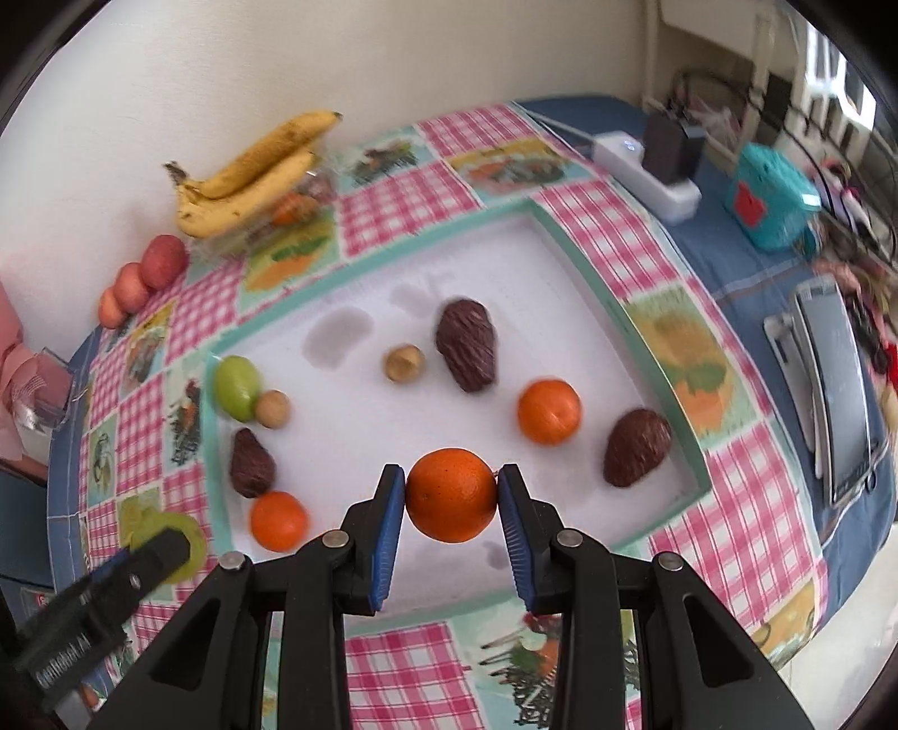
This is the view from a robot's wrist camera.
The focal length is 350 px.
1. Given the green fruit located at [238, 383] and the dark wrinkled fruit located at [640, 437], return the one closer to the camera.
The dark wrinkled fruit.
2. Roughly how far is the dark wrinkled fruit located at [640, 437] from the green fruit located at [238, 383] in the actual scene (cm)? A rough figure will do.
25 centimeters.
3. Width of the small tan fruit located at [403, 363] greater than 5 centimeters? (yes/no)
No.
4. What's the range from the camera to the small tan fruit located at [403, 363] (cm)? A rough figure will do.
20 centimeters.
